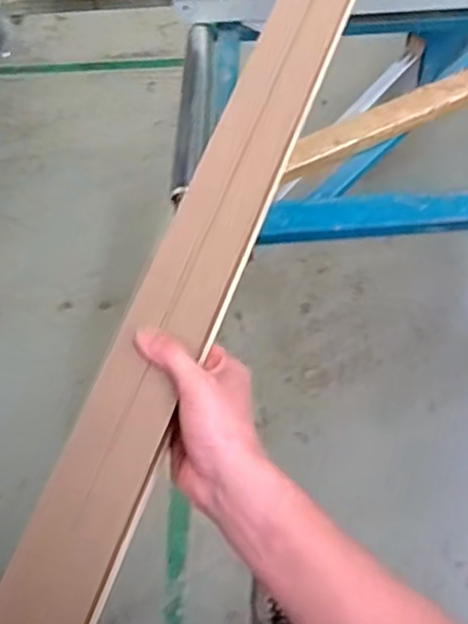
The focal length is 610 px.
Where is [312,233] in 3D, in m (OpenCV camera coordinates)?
(0.116, -0.116, 0.868)

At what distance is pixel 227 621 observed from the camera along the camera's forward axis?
142.4cm

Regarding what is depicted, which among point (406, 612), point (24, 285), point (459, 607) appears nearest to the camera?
point (406, 612)

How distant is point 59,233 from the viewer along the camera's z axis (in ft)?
6.745

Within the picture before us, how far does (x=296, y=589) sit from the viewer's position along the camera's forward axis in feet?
1.415

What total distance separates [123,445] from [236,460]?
0.086m

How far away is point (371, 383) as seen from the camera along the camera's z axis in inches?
64.06

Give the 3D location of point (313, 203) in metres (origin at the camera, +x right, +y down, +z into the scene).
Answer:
(0.120, -0.164, 0.883)

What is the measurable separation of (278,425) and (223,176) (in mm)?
1195

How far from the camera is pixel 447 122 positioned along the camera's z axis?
1.770 m

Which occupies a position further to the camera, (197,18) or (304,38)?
(197,18)

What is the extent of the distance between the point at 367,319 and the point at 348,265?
0.543 ft

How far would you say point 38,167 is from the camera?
7.028ft

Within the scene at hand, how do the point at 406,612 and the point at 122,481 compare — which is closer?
the point at 406,612

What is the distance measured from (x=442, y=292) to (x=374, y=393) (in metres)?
0.344

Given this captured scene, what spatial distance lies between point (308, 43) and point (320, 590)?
1.392 feet

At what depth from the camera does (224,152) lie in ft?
1.664

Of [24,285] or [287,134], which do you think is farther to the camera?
[24,285]

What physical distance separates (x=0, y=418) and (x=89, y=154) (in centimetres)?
86.4

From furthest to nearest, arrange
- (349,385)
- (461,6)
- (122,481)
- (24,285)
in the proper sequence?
(24,285)
(349,385)
(461,6)
(122,481)

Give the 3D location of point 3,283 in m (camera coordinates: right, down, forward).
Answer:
(-0.683, -0.112, 2.009)

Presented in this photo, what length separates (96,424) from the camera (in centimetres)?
48.1

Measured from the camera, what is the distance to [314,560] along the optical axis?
433mm
